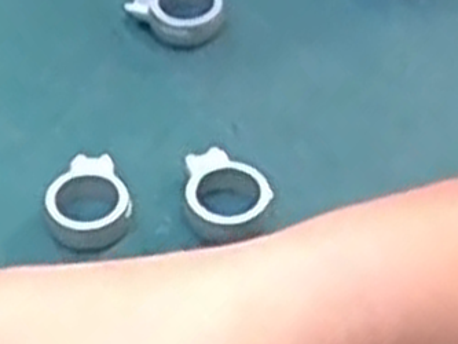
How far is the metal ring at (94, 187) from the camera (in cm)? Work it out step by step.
Endpoints: (85, 154), (85, 252)
Physical size ≈ 3.1 cm
Apparent size = 252 − 154 = 98 px
Focal length ≈ 1100 px
Distance = focal length × physical size / apparent size = 1100 × 3.1 / 98 = 34.8 cm
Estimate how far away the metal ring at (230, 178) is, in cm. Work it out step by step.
Endpoints: (218, 146), (218, 243)
Physical size ≈ 3.0 cm
Apparent size = 243 − 146 = 97 px
Distance = focal length × physical size / apparent size = 1100 × 3.0 / 97 = 34.0 cm
